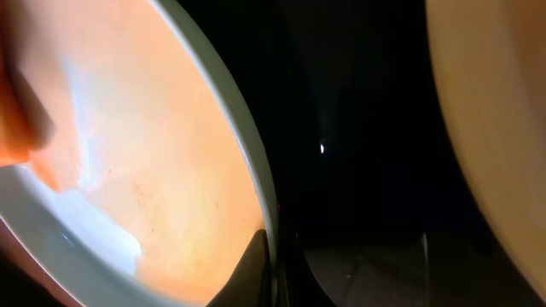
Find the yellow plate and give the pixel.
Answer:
(503, 128)

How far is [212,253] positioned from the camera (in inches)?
5.11

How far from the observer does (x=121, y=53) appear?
0.359 feet

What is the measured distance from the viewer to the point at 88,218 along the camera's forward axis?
0.168 metres

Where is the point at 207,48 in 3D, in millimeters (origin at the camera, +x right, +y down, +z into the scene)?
(-20, -34, 89)

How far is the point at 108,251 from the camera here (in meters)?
0.170

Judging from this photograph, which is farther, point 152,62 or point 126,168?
point 126,168

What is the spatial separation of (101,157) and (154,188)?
3.6 centimetres

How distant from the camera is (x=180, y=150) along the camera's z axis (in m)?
0.116

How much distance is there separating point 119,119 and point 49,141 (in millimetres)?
66

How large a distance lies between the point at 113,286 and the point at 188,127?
0.130 meters

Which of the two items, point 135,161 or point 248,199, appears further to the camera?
point 135,161

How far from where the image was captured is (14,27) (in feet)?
0.412

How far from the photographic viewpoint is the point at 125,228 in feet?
0.514

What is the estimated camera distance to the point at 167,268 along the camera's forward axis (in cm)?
15.2

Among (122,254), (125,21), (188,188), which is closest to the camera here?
(125,21)

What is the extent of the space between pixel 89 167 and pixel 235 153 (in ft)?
0.323

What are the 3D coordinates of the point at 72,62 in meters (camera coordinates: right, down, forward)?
(-0.089, -0.040, 0.123)
